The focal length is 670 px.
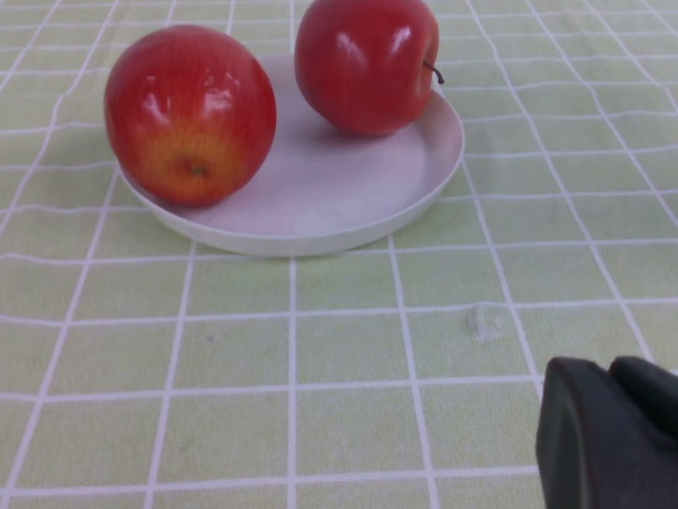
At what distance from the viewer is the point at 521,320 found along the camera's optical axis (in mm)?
295

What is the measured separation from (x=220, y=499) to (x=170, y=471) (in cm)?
2.2

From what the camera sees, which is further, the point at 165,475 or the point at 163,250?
the point at 163,250

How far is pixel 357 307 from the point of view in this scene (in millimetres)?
302

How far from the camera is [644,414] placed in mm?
89

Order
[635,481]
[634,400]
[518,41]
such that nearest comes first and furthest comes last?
[635,481], [634,400], [518,41]

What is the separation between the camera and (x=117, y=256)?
32.8 cm

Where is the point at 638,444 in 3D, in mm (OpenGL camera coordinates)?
(36, -23, -81)

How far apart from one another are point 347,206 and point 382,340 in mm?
91

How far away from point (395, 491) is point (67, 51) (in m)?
0.412

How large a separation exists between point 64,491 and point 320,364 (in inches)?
4.12

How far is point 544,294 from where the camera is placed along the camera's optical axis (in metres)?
0.306

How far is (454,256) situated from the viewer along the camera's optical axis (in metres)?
0.326

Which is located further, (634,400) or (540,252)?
(540,252)

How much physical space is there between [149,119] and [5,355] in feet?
0.385

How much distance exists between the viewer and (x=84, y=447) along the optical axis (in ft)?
0.821

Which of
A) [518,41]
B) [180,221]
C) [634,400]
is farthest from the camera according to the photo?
[518,41]

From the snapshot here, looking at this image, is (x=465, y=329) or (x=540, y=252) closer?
(x=465, y=329)

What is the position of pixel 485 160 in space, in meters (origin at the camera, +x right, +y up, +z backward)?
(0.084, 0.054, -0.388)

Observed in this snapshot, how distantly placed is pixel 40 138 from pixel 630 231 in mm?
337

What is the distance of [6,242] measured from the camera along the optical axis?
33.6 centimetres

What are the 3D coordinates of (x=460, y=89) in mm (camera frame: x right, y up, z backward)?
(81, 110, -450)

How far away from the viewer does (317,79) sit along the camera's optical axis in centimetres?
35.6
